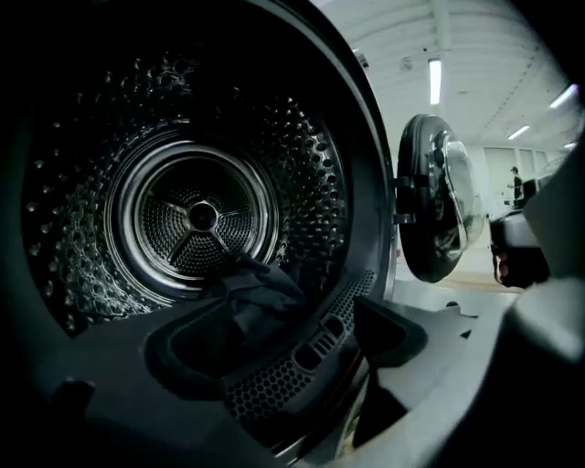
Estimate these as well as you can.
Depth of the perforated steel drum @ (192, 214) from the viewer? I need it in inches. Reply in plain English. 15.2 inches, roughly.
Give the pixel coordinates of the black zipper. I don't see any black zipper in this image.
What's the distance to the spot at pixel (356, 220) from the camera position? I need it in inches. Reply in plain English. Somewhere near 10.6 inches.
